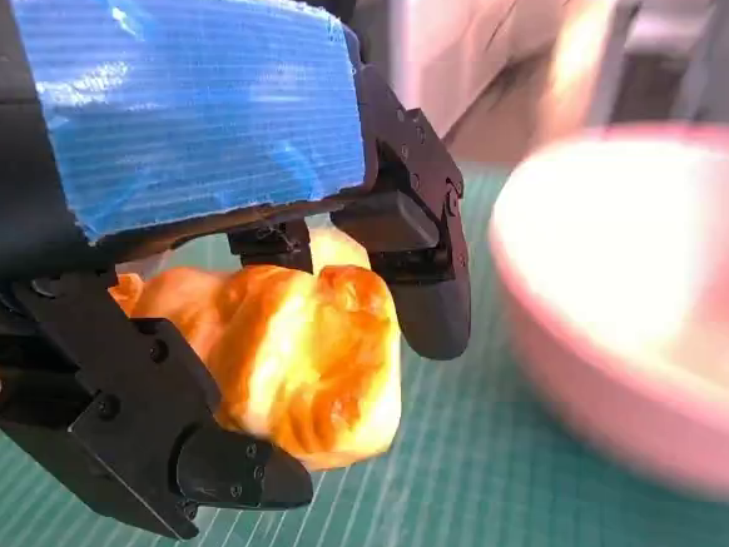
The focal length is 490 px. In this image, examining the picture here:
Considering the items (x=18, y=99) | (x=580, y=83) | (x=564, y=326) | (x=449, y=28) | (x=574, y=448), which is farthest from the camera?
(x=580, y=83)

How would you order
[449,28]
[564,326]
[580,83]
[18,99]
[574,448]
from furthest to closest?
1. [580,83]
2. [449,28]
3. [574,448]
4. [564,326]
5. [18,99]

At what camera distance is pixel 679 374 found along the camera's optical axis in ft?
0.842

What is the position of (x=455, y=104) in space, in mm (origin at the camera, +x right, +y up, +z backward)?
(377, 702, -2061)

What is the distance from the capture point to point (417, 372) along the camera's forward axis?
27.1cm

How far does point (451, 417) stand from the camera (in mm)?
247

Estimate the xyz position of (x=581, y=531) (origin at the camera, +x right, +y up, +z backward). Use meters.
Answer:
(0.090, -0.107, -0.202)

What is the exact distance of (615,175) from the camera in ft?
0.912

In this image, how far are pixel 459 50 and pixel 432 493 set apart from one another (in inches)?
80.01

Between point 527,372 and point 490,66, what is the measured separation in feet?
7.778

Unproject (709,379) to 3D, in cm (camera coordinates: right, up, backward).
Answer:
(17.7, -5.5, -25.3)

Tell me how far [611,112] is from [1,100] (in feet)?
5.284

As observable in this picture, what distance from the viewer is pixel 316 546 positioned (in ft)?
0.656

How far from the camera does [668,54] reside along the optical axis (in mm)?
992

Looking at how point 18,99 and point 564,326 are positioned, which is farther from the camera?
point 564,326

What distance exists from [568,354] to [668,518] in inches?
4.02

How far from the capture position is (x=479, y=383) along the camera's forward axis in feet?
0.864

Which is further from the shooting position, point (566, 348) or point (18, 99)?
point (566, 348)

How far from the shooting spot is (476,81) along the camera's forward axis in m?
2.230

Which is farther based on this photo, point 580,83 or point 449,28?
point 580,83

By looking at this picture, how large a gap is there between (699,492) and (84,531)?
0.267m

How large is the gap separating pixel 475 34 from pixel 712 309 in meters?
2.089

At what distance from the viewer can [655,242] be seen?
0.290 m
